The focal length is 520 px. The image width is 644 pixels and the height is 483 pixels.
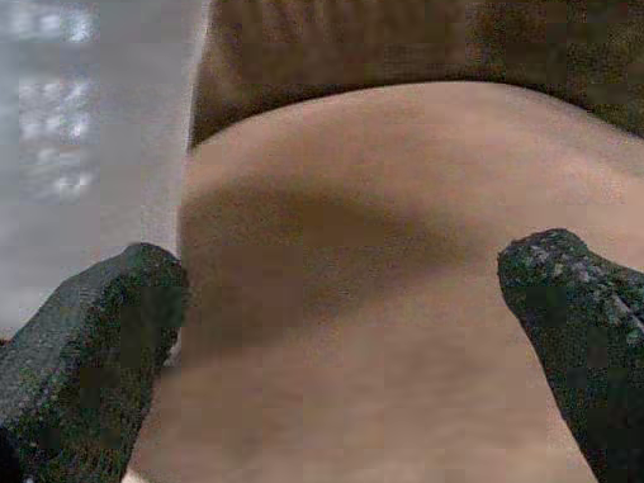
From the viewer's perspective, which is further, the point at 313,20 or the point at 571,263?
the point at 313,20

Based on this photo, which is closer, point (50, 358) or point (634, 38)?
point (50, 358)

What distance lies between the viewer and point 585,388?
81mm

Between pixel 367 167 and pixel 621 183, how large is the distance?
0.224 m

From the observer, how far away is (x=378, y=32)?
2.048 feet

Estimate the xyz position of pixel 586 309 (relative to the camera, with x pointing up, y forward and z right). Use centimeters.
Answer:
(-1.0, 7.9, 4.0)

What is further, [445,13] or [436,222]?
[445,13]

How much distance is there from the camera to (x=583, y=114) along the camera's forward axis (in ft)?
1.801

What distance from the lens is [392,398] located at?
0.352 meters

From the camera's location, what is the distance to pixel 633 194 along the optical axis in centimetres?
43.3

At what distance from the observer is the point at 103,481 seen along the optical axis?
6.9 centimetres

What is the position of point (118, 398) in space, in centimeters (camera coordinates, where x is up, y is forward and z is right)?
(-2.3, 7.3, -2.9)

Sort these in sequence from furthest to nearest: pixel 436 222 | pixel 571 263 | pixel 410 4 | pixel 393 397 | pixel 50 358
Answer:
pixel 410 4, pixel 436 222, pixel 393 397, pixel 571 263, pixel 50 358

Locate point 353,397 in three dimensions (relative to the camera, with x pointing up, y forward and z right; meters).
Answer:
(-0.107, 0.356, 0.021)

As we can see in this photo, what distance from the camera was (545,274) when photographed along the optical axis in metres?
0.091

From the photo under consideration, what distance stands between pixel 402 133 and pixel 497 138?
0.096m

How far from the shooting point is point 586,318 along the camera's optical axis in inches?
3.11

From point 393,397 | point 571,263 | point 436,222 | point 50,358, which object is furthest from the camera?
point 436,222

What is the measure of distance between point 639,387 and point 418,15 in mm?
619

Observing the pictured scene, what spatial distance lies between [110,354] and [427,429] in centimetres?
30.6

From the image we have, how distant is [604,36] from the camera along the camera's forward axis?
0.524 meters

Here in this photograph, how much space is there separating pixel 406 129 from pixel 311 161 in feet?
0.358
